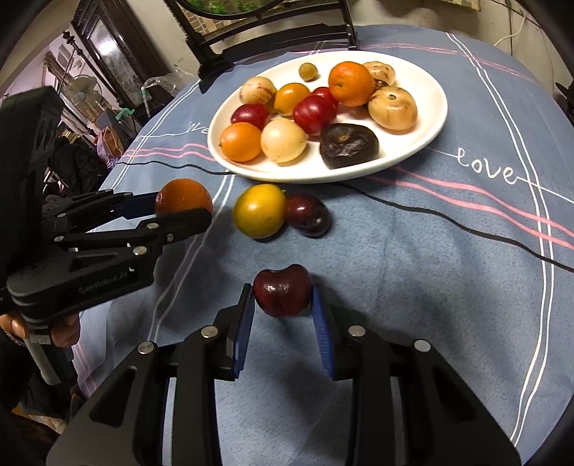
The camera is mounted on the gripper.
Along the camera's viewing axis, the point at (x=372, y=319) is 5in out.
Along the camera's viewing axis, the point at (x=178, y=142) is 12in out.
Along the camera's viewing axis, the point at (x=161, y=99) is 45in out.
